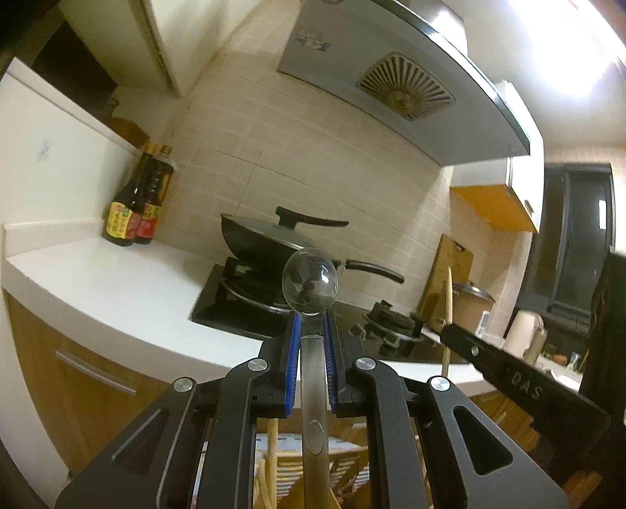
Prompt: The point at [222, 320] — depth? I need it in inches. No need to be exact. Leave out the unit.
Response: 14

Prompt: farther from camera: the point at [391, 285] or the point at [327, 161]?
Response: point at [391, 285]

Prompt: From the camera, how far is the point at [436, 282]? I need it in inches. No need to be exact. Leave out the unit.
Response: 42

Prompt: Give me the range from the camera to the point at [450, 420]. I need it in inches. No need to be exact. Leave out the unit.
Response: 2

